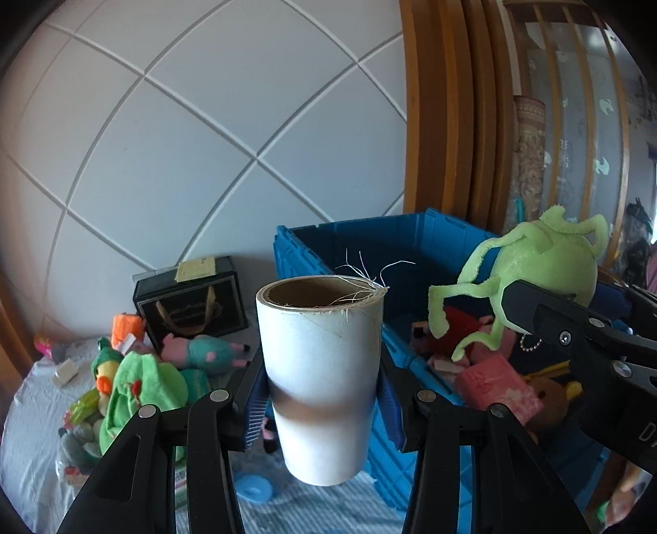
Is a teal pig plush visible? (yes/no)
yes
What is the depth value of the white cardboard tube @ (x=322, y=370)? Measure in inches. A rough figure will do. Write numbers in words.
three inches
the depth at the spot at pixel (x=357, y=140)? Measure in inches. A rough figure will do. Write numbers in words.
twenty-six inches
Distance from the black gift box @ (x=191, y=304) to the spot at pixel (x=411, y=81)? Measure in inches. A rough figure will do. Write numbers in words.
thirty-four inches
